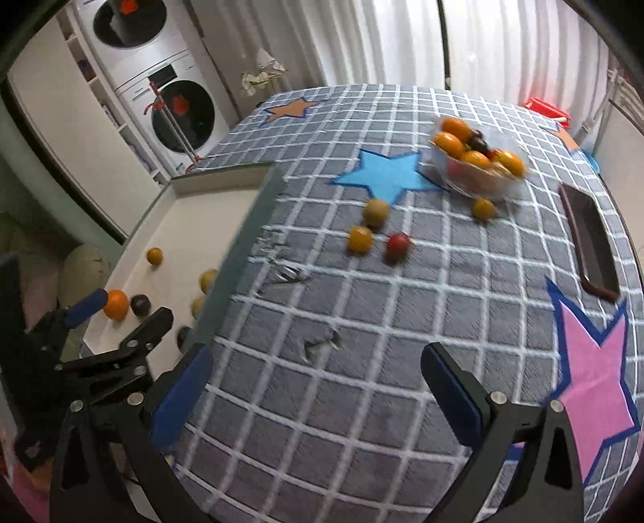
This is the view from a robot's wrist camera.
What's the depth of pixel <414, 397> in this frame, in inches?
5.7 inches
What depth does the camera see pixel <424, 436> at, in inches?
5.0 inches
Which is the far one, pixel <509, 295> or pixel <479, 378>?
pixel <509, 295>
